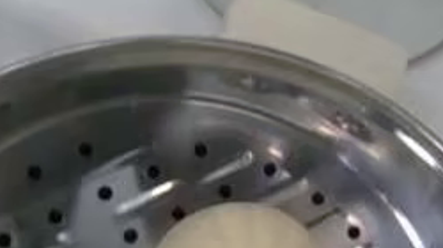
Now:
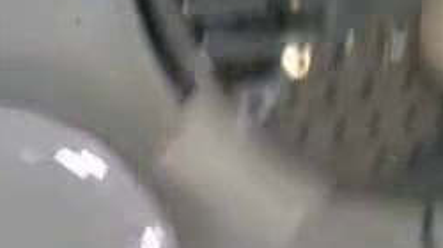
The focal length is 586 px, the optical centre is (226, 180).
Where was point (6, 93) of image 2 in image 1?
out of view
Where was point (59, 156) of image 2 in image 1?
out of view
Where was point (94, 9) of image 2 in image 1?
out of view
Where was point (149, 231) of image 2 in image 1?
out of view
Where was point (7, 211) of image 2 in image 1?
out of view
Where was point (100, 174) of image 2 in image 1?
out of view
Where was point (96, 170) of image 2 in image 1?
out of view
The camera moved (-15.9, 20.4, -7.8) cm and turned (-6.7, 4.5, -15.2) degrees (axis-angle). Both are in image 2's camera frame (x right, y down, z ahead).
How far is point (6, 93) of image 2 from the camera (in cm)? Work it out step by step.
In image 1: out of view, so can't triangulate
Depth by eye ≈ 44.6 cm
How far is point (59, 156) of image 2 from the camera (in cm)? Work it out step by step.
In image 1: out of view, so can't triangulate
Depth by eye ≈ 44.1 cm
